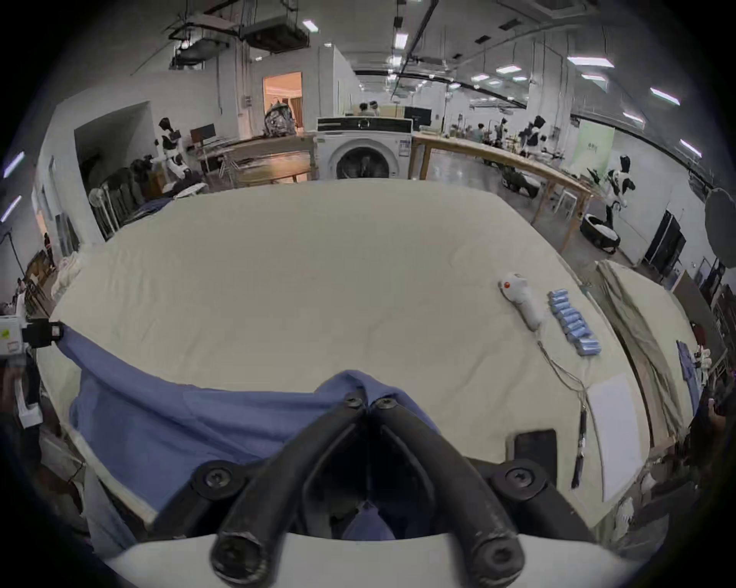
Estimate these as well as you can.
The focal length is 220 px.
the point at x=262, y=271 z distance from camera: 16.2 inches.
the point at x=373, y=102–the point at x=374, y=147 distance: 226.7 inches.
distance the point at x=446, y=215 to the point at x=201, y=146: 231.6 inches.
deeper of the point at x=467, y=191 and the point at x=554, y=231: The point at x=554, y=231.
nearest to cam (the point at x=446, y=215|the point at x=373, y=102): The point at x=446, y=215.
